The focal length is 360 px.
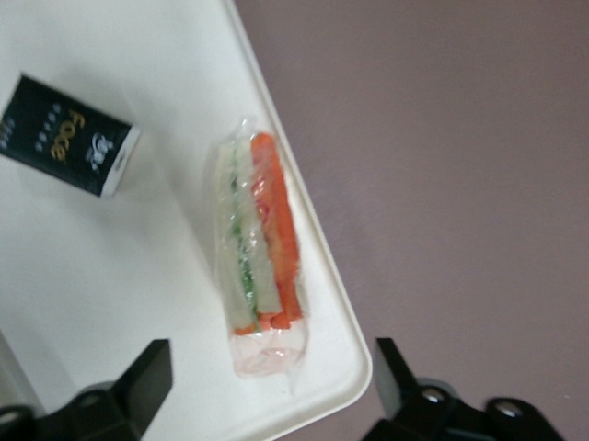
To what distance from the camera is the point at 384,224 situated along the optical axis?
0.292 metres

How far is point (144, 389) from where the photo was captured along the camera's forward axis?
113 millimetres

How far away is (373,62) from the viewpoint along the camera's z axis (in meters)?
0.278

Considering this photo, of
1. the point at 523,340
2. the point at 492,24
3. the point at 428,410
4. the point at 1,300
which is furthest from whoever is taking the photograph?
the point at 523,340

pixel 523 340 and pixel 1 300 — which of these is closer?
pixel 1 300

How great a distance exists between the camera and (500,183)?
0.303m

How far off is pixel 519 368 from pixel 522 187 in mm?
167

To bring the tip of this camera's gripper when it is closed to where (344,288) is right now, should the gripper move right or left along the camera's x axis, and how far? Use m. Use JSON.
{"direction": "right", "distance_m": 0.048}

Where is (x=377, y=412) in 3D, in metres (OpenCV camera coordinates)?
(0.070, 0.169, 0.310)

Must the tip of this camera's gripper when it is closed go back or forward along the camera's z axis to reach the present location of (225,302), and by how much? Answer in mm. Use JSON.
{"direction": "forward", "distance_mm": 57}

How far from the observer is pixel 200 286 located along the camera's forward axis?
27.6cm

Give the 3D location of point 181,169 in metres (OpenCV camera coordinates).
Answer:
(-0.088, -0.039, 0.266)

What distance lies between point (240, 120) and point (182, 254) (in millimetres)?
112

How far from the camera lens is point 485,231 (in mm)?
305

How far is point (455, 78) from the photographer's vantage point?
0.288 meters

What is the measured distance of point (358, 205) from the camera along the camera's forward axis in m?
0.288

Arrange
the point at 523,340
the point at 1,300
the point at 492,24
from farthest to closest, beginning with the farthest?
the point at 523,340
the point at 492,24
the point at 1,300

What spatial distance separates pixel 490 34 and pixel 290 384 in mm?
333

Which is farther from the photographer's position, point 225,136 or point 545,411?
point 545,411

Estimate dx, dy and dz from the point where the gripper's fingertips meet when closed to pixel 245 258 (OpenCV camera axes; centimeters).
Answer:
(-2.1, -3.2, 5.0)

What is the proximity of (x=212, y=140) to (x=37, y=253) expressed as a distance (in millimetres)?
153

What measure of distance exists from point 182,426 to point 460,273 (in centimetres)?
26.5

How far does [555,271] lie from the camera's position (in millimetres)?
319

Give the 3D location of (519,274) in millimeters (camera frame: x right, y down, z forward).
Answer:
(198, 48, 314)

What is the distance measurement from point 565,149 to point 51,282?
43.4 centimetres

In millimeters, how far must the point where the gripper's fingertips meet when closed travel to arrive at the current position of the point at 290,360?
149

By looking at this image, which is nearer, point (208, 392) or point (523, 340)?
point (208, 392)
